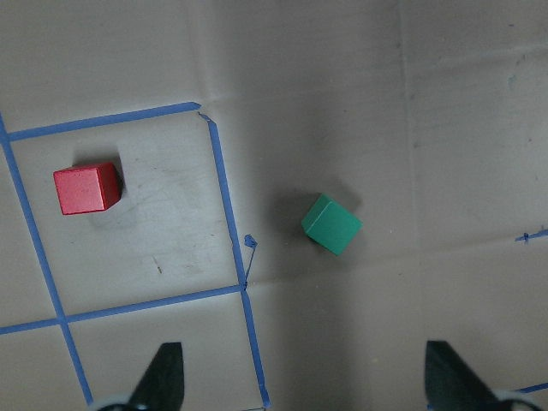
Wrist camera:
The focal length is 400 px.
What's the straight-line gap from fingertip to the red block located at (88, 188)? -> 35.4 cm
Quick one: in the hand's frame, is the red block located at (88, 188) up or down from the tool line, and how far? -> up by 4.6 cm
